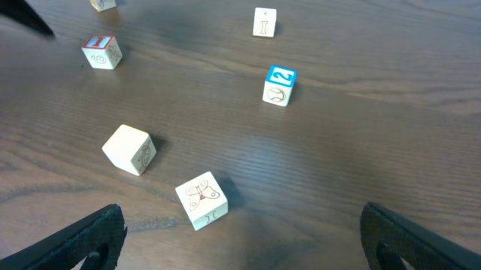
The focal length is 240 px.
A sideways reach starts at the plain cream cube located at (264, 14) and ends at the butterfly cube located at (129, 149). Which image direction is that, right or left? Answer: Left.
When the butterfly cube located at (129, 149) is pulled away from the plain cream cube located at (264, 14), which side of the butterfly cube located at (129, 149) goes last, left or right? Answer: Right.
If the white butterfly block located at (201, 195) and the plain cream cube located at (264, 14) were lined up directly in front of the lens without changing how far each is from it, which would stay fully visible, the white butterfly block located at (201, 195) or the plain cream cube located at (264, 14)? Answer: The white butterfly block.
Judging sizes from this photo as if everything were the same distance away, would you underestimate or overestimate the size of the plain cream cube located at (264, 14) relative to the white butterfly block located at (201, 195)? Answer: Underestimate.
